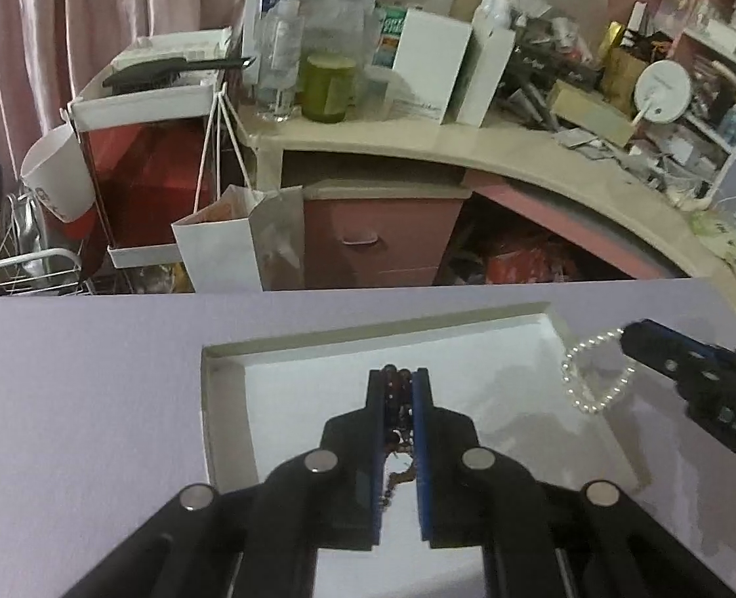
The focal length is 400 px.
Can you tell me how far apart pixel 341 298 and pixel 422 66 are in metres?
0.46

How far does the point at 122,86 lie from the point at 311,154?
341mm

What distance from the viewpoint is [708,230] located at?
2.029 feet

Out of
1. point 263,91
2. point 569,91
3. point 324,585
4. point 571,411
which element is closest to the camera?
point 324,585

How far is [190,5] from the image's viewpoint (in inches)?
22.90

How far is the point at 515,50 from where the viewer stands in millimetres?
742

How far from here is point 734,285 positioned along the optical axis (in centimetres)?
52.7

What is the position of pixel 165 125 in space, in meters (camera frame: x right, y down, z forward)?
(-0.359, -0.296, 0.594)

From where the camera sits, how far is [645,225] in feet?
1.92

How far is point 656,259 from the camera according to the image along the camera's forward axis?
2.037 feet

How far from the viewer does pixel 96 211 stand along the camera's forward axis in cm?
50.1

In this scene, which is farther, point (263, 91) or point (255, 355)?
point (263, 91)

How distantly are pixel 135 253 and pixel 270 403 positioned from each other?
451mm

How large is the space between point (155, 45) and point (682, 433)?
1008mm

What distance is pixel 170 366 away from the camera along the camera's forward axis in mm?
273

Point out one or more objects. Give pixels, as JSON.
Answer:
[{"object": "pearl bracelet", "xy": [593, 380]}]

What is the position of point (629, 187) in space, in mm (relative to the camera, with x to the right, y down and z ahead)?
(532, -227, 677)

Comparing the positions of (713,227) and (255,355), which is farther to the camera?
(713,227)
